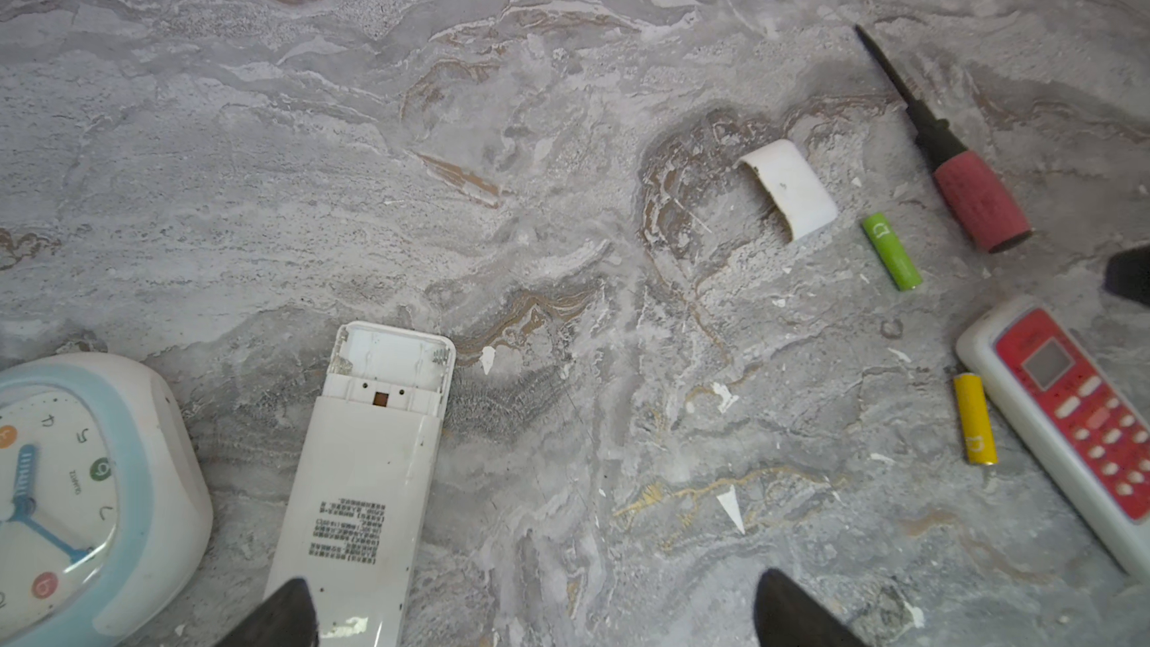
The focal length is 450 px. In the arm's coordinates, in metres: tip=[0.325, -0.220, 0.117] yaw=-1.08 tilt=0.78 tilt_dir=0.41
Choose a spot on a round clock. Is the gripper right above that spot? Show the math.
Round clock: pixel (57, 488)
Going straight down, the gripper lands at: (508, 550)
Error right in the image ≈ -0.162 m
Error up in the image ≈ 0.024 m
Image right, in the arm's axes = (cos(yaw), sin(yaw)) = (cos(-1.08), sin(-1.08)) = (0.471, -0.882)
Image up, in the arm's axes = (-sin(yaw), cos(yaw)) = (0.882, 0.471)
Move = error right × image right + error up × image up = -0.162 × (0.471, -0.882) + 0.024 × (0.882, 0.471) = (-0.055, 0.154) m
Target = tip + move = (0.325, -0.220) + (-0.055, 0.154) = (0.270, -0.066) m
Length of the move = √((-0.055)² + 0.154²) = 0.164 m
Lined up (within 0.02 m)? 0.164 ≥ 0.02, so no
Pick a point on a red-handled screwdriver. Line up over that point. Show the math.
Red-handled screwdriver: pixel (980, 201)
Going straight down, the gripper lands at: (508, 550)
Error right in the image ≈ 0.260 m
Error up in the image ≈ 0.166 m
Image right, in the arm's axes = (cos(yaw), sin(yaw)) = (cos(-1.08), sin(-1.08)) = (0.471, -0.882)
Image up, in the arm's axes = (-sin(yaw), cos(yaw)) = (0.882, 0.471)
Move = error right × image right + error up × image up = 0.260 × (0.471, -0.882) + 0.166 × (0.882, 0.471) = (0.269, -0.151) m
Target = tip + move = (0.325, -0.220) + (0.269, -0.151) = (0.594, -0.371) m
Length of the move = √(0.269² + (-0.151)²) = 0.308 m
Lined up to begin with (within 0.02 m)? 0.308 ≥ 0.02, so no
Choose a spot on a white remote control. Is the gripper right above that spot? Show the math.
White remote control: pixel (1019, 363)
Going straight down, the gripper lands at: (508, 550)
Error right in the image ≈ 0.255 m
Error up in the image ≈ 0.079 m
Image right, in the arm's axes = (cos(yaw), sin(yaw)) = (cos(-1.08), sin(-1.08)) = (0.471, -0.882)
Image up, in the arm's axes = (-sin(yaw), cos(yaw)) = (0.882, 0.471)
Move = error right × image right + error up × image up = 0.255 × (0.471, -0.882) + 0.079 × (0.882, 0.471) = (0.190, -0.188) m
Target = tip + move = (0.325, -0.220) + (0.190, -0.188) = (0.515, -0.408) m
Length of the move = √(0.190² + (-0.188)²) = 0.267 m
Lined up (within 0.02 m)? 0.267 ≥ 0.02, so no
